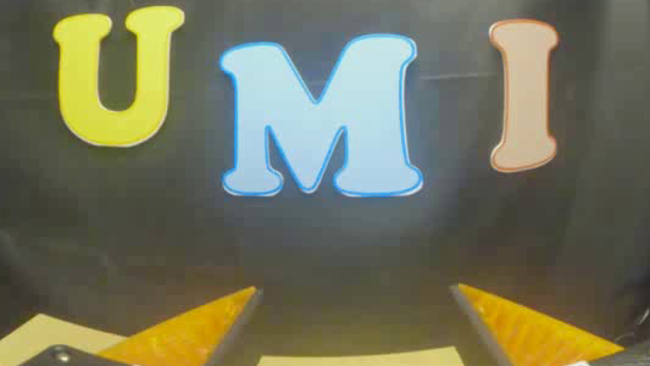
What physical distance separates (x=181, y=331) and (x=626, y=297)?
42.59 inches

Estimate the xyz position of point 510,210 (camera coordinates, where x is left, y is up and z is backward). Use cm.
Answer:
(-39.9, -8.2, -78.7)

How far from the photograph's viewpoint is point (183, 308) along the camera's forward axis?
0.88 metres

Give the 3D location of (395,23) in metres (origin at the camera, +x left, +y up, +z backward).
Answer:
(-0.140, 0.358, -0.710)

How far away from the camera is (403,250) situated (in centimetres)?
79.8

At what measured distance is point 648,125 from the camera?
0.69 metres

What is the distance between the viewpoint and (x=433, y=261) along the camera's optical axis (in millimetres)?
807

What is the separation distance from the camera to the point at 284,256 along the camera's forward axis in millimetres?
813

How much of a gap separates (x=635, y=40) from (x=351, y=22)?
2.245 feet

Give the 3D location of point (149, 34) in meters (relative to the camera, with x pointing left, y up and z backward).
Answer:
(0.387, 0.338, -0.723)

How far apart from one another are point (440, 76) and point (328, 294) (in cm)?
56.8

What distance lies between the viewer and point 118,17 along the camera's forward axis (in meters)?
0.72

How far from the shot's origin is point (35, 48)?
0.68 metres

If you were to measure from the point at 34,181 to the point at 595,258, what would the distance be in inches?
52.29

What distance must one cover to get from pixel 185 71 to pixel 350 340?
2.469 ft

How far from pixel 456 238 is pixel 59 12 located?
3.533ft

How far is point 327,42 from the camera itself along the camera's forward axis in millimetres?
724

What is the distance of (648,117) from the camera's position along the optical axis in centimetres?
68.2
